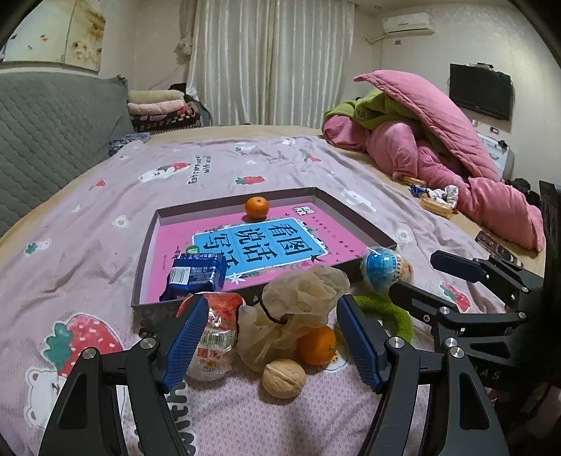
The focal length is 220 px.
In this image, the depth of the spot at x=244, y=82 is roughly 2.3 meters.
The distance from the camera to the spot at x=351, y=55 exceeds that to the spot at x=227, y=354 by 2.2 meters.
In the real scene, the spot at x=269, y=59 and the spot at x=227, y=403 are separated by 3.0 meters, point to point.
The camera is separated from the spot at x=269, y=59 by 2.2 meters.
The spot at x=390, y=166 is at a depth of 0.7 meters.
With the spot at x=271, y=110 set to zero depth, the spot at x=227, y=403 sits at -2.4 meters.
